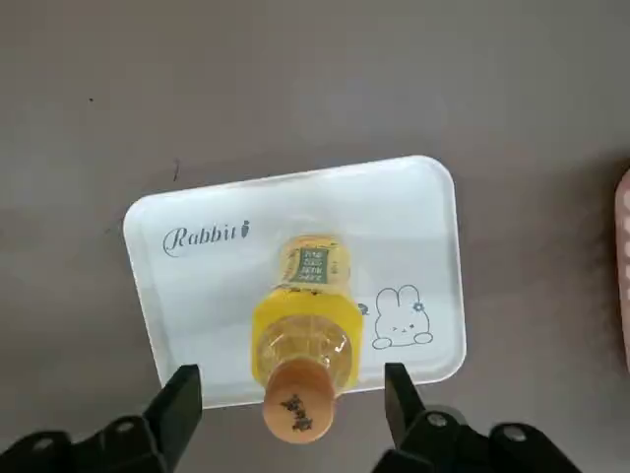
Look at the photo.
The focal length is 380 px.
How far ahead along the tool axis is the Rock Sugar Pear bottle seen at (x=302, y=336) from the TCP in cm? Reply in plain English. -> Roughly 2.5 cm ahead of the tips.
What two moves in the plane at right angles to the fingers would put the TCP in line with the Rock Sugar Pear bottle seen at (x=302, y=336) in cm? Reply in plain English. -> That's 0.2 cm right and 0.5 cm up.
